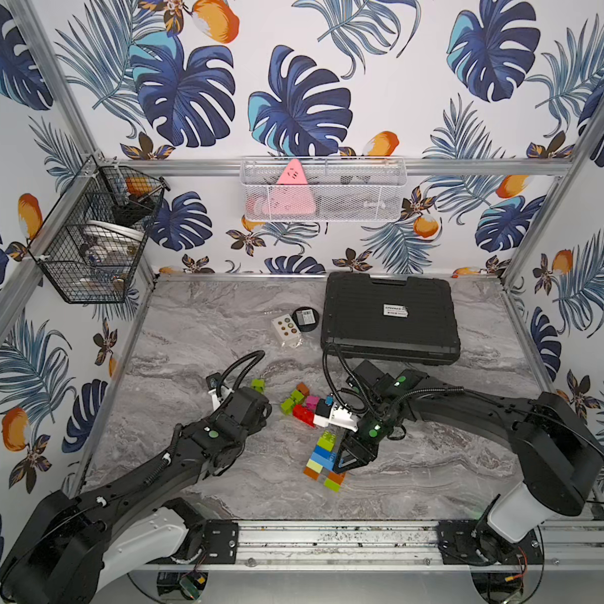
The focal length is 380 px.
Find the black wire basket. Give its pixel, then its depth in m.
(90, 250), 0.850 m
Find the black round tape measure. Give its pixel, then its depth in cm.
(306, 318), 111.3 cm
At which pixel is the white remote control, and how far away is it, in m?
(285, 327), 1.069 m
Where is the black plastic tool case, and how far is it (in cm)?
(409, 317), 105.2 cm
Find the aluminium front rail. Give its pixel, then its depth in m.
(262, 543), 0.773 m
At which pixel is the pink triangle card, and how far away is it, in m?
(292, 192), 0.934 m
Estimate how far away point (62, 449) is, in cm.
84.4
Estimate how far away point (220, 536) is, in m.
0.767
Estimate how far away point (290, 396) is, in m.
0.948
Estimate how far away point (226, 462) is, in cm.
63.3
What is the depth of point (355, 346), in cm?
98.7
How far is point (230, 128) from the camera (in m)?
0.899
